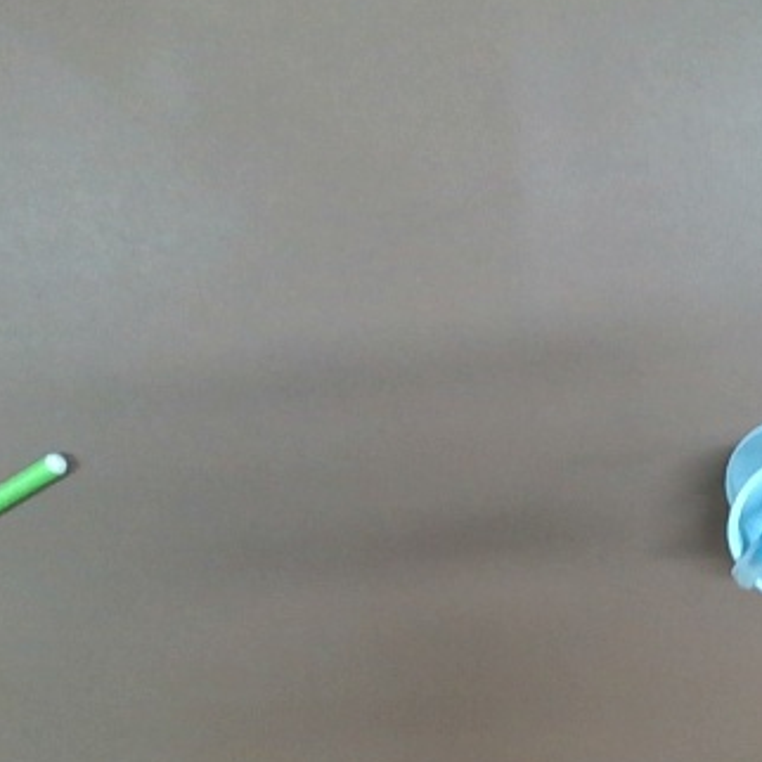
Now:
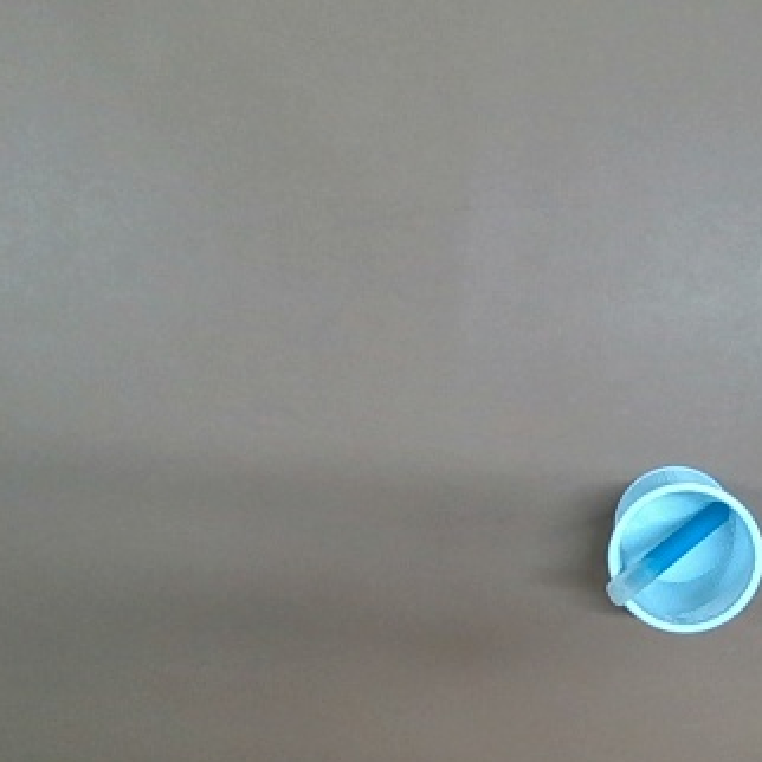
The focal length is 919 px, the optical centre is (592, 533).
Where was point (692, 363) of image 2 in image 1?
out of view
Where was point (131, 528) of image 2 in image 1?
[258, 568]
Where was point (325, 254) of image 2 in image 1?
[387, 268]
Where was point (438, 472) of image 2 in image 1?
[540, 466]
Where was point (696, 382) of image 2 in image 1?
out of view
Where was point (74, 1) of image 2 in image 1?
[90, 58]
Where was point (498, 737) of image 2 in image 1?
[642, 711]
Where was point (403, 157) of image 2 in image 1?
[446, 150]
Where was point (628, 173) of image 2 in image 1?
[684, 120]
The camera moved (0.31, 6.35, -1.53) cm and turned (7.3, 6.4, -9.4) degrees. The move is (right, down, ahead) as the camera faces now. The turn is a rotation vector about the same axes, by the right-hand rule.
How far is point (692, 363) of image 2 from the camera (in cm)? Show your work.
Same point in image 1: out of view, so can't triangulate
Depth: about 61.0 cm
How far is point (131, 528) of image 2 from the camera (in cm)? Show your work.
Same point in image 1: (258, 568)
Lens distortion: small
With the camera's turn undone = (258, 568) rotated by (-7.3, -6.4, 9.4) degrees = (122, 623)
Parallax in y = 623 - 528 = 95 px
Pixels from centre = 623 - 533 = 90 px
Depth = (focal length * move down - pixels from centre * move ahead) / parallax = (919 * 6.35 - 90 * (-1.53)) / 95 = (5835.65 - (-137.7)) / 95 = 5973.35 / 95 = 62.9 cm
